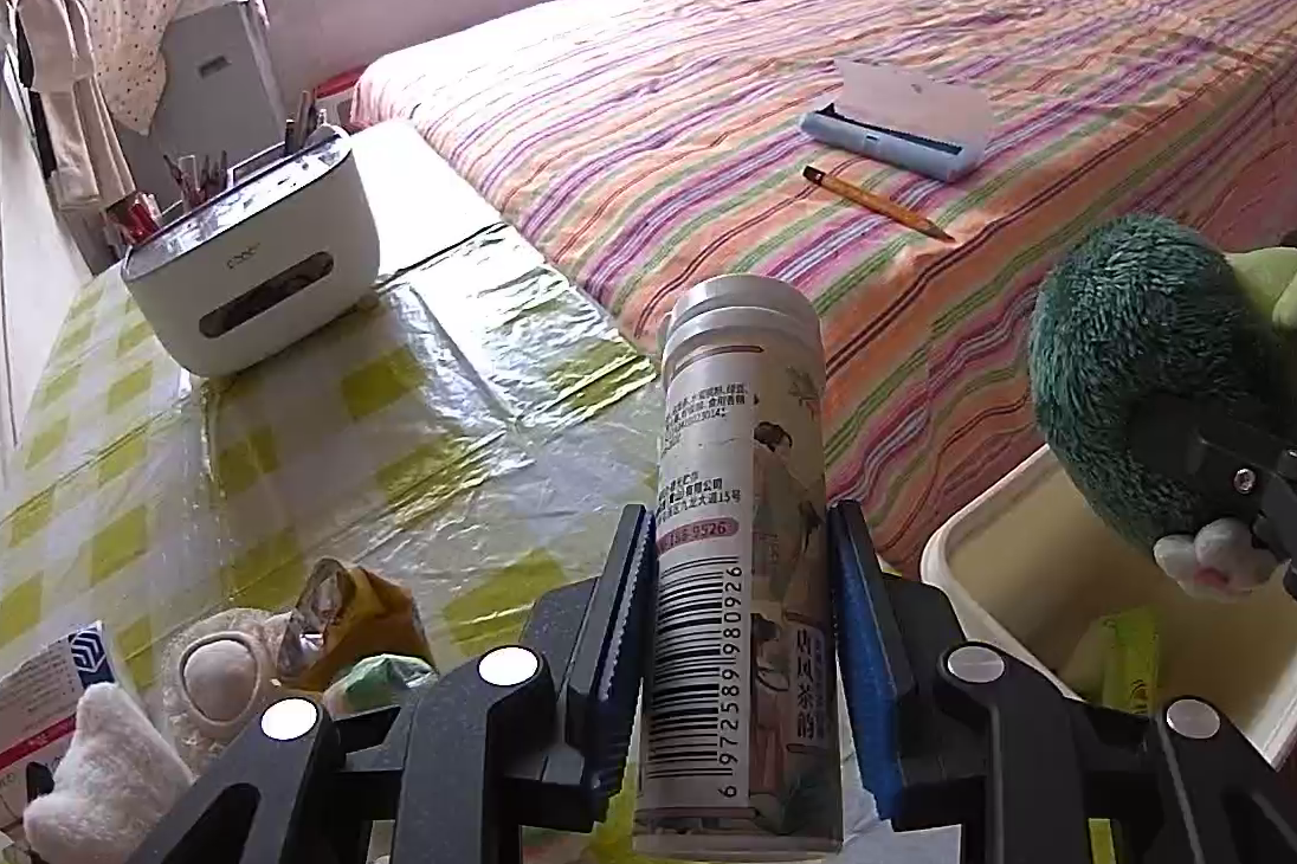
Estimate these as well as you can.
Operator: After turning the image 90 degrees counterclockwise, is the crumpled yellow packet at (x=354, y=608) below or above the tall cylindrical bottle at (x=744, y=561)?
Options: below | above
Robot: below
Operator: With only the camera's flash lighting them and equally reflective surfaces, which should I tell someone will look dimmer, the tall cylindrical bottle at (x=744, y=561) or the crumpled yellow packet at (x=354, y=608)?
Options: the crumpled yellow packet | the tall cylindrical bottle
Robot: the crumpled yellow packet
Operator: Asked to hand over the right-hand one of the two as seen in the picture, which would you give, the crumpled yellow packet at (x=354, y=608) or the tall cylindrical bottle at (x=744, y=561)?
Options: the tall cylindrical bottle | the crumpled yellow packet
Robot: the tall cylindrical bottle
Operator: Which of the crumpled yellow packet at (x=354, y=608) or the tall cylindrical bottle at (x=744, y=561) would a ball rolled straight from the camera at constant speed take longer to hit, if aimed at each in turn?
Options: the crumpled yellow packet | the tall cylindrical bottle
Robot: the crumpled yellow packet
